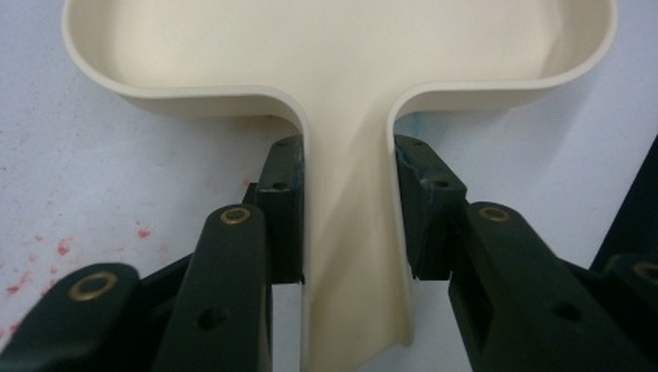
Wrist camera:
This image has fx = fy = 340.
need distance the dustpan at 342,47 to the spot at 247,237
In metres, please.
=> My estimate is 0.080 metres.
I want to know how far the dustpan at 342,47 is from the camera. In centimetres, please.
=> 11.8 centimetres from the camera.
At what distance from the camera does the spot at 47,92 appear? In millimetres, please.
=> About 136 millimetres from the camera.
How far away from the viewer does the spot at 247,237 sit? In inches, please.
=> Depth: 2.6 inches.
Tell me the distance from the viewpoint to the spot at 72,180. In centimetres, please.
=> Roughly 13.5 centimetres.
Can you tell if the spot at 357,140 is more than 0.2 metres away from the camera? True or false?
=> False
